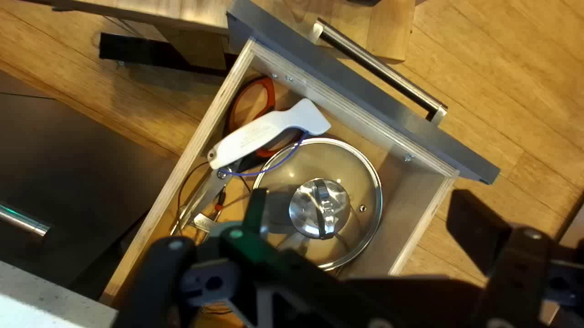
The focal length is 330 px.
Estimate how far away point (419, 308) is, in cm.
8.5
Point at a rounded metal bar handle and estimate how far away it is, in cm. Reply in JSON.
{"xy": [381, 68], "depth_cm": 34.7}
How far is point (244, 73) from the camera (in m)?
0.339
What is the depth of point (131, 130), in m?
1.118
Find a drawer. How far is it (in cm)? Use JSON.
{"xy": [410, 205], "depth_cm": 40.7}
